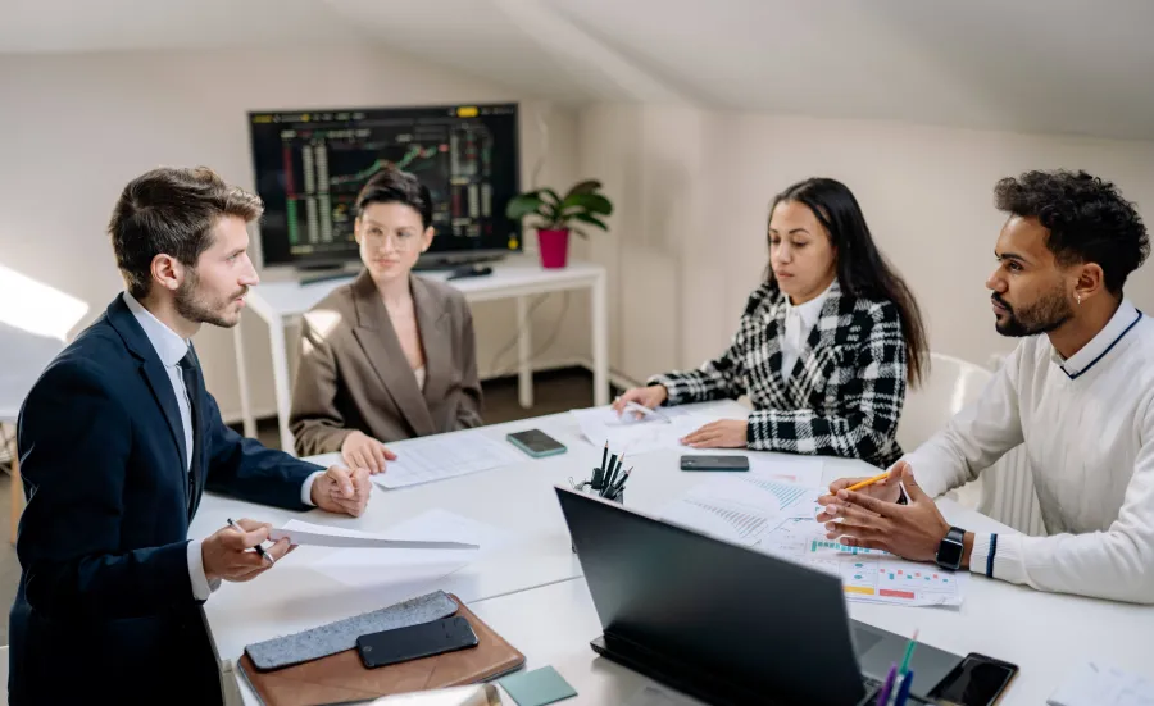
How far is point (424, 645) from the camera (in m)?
1.43
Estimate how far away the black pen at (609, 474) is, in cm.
176.7
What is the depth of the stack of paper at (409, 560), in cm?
169.3
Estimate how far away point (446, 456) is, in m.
2.14
